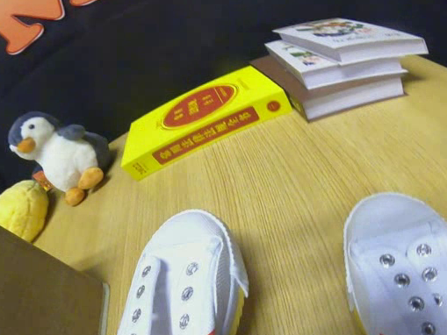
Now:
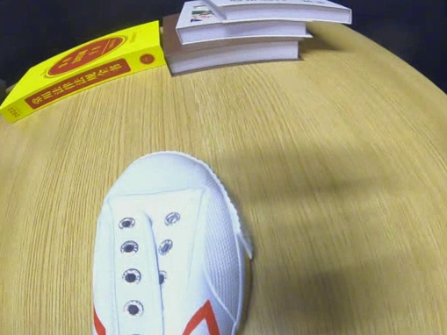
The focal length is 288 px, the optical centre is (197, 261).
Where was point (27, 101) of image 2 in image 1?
[154, 155]
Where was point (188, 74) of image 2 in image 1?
[324, 120]
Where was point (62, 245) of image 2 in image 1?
[281, 298]
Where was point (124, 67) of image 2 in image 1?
[253, 116]
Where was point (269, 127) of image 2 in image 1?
[427, 164]
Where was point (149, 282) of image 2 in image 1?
moved
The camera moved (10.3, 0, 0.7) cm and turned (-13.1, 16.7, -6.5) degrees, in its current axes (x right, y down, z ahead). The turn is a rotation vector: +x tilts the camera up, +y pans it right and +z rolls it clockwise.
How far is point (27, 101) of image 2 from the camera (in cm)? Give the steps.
In image 1: (154, 155)
Lens distortion: too large to triangulate
Depth ≈ 29.1 cm
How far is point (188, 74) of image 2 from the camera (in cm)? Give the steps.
In image 1: (324, 120)
Lens distortion: too large to triangulate
Depth ≈ 25.6 cm
